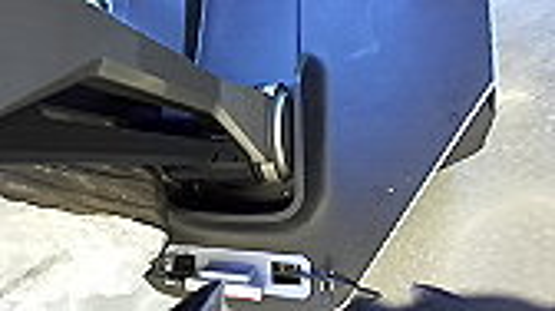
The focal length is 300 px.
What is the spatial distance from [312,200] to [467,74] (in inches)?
9.10

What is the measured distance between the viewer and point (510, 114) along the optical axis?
558 mm

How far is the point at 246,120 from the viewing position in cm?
27.9

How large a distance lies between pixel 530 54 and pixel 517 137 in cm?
15.5

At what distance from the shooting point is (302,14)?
397 mm

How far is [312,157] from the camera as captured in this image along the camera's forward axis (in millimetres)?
371

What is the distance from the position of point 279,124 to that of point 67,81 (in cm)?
21.1

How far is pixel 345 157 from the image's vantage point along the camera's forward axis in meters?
0.36

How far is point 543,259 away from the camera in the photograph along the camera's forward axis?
0.53m

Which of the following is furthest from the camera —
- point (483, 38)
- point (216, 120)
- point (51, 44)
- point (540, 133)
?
point (540, 133)

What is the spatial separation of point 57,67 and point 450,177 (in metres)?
0.64

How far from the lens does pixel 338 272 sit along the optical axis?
0.36m

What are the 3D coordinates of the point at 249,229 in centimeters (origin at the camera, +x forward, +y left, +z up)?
(38.4, 3.4, -9.5)

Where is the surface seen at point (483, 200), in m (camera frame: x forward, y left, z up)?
(0.574, -0.400, -0.084)

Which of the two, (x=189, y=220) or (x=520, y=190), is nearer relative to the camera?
(x=189, y=220)

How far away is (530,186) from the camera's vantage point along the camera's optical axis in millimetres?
552

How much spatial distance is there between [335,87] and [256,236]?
214 millimetres

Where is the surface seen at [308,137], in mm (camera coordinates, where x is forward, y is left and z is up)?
(375, -41, 24)

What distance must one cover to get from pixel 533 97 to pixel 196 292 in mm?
693

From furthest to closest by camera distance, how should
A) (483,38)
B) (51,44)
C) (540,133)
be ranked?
(540,133)
(483,38)
(51,44)

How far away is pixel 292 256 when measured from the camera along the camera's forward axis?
0.36 m

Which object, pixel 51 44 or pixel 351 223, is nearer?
pixel 51 44

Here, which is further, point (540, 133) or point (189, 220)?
point (540, 133)
